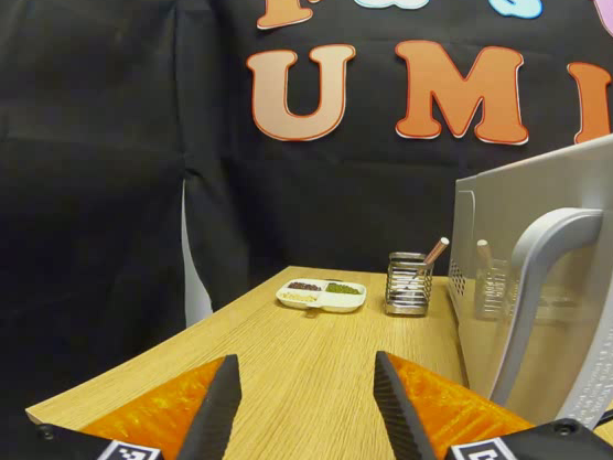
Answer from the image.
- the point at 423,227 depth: 92.2 centimetres
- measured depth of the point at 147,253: 88.8 centimetres
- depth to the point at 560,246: 14.2 centimetres
